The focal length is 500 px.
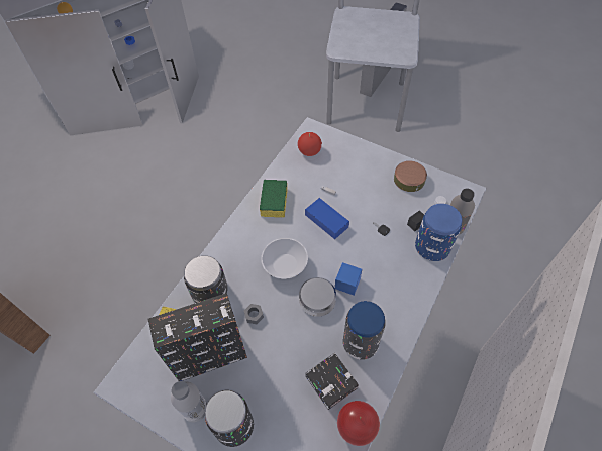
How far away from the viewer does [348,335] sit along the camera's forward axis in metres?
1.013

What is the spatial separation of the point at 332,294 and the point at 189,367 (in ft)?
1.131

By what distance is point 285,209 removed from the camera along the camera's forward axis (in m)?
1.307

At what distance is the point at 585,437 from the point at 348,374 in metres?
1.358

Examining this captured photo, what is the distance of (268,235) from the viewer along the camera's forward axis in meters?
1.267

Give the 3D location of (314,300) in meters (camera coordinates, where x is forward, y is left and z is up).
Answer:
(1.130, -0.030, -0.168)

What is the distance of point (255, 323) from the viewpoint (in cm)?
113.4

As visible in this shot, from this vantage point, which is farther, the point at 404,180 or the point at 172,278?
the point at 172,278

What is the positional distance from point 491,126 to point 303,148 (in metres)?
1.760

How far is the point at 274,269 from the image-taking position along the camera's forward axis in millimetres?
1208

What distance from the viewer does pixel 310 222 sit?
4.222 ft

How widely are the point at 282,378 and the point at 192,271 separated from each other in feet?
0.988

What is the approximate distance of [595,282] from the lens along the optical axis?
221.8 cm

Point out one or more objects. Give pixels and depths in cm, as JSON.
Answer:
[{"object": "jar", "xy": [204, 278], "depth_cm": 109.7}, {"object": "block", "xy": [347, 278], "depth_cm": 114.3}, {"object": "box", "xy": [198, 337], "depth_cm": 92.5}]

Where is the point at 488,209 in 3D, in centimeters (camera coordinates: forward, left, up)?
(244.4, -91.6, 7.9)

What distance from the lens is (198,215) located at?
2455 mm

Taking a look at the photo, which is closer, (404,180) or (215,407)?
(215,407)
